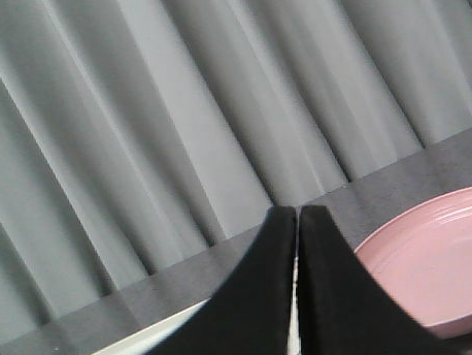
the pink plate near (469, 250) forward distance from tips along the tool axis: 25.9 cm
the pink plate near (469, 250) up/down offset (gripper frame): 18.9 cm down
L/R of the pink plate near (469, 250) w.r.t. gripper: right
